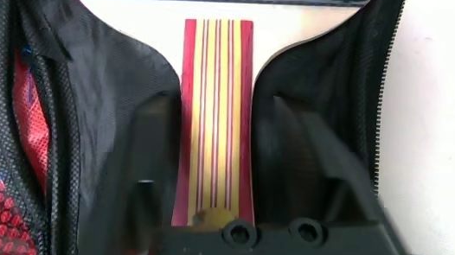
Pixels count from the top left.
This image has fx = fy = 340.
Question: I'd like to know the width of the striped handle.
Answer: About 22 millimeters

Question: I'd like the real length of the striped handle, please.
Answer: About 67 millimeters

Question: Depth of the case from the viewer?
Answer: About 128 millimeters

